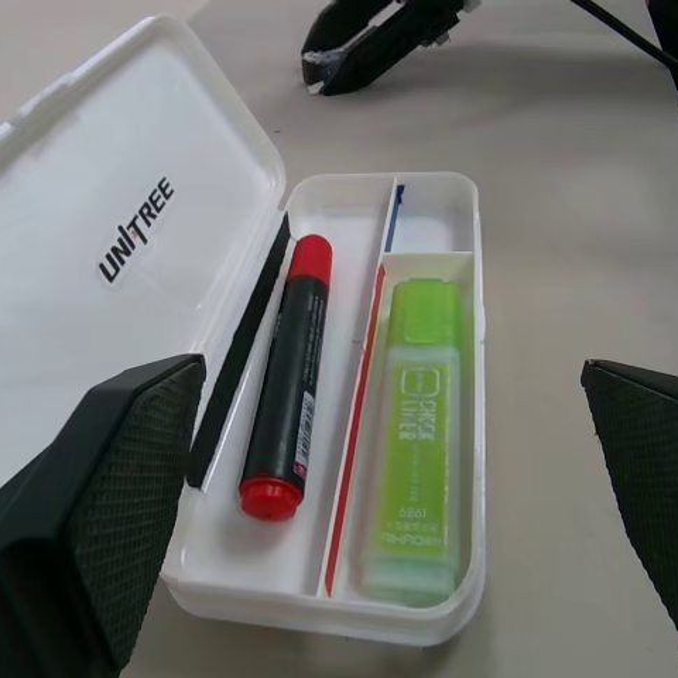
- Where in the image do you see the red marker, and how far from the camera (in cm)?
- (287,380), 19 cm
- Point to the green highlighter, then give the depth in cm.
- (418,425), 17 cm
